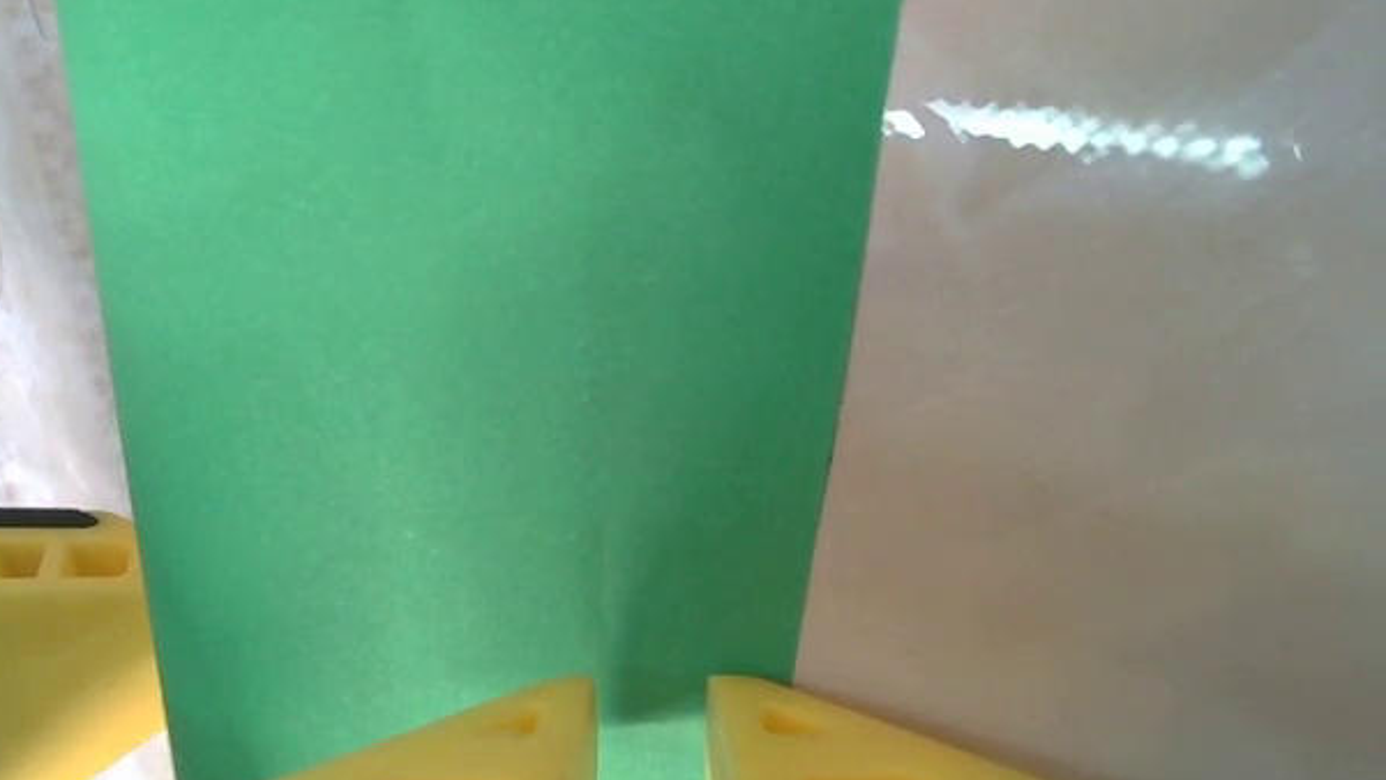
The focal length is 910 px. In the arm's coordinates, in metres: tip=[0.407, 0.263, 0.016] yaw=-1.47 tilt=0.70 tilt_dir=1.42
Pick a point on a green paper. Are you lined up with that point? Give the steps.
Green paper: pixel (480, 174)
Going straight down, the gripper lands at: (655, 717)
Error right in the picture ~ -0.016 m
Error up in the picture ~ 0.054 m
Picture right, in the arm's axes = (cos(yaw), sin(yaw)) = (cos(-1.47), sin(-1.47)) = (0.101, -0.995)
Picture up, in the arm's axes = (-sin(yaw), cos(yaw)) = (0.995, 0.101)
Move = error right * picture right + error up * picture up = -0.016 * (0.101, -0.995) + 0.054 * (0.995, 0.101) = (0.052, 0.021) m
Target = tip + move = (0.407, 0.263) + (0.052, 0.021) = (0.459, 0.284) m
Distance to move = sqrt(0.052**2 + 0.021**2) = 0.056 m
Lined up (within 0.02 m)? 0.056 >= 0.02, so no
